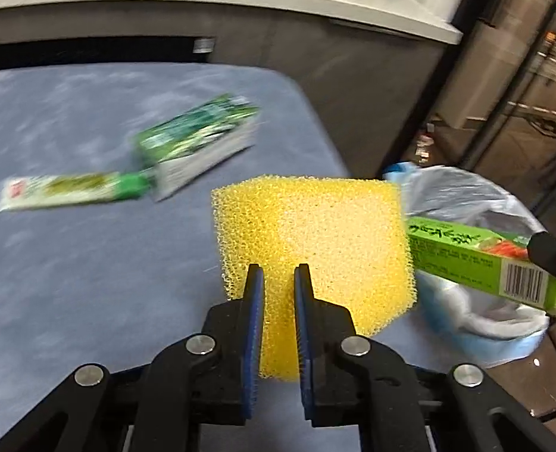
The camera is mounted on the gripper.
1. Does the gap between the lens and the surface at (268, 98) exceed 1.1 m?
no
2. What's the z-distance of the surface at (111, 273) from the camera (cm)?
25.9 cm
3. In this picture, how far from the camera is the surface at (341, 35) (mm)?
734 mm
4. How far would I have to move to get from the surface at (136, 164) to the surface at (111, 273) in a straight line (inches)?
4.7 in
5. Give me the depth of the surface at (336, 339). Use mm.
85 mm
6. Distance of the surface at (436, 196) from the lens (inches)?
18.6 in
